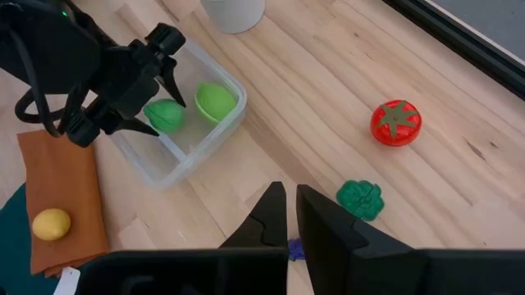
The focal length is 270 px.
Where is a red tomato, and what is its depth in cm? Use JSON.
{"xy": [396, 121], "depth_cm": 29.8}
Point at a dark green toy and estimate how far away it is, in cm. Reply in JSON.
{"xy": [359, 200], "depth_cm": 28.1}
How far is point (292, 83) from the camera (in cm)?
38.7
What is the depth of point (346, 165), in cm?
34.1
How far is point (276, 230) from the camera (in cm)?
6.7
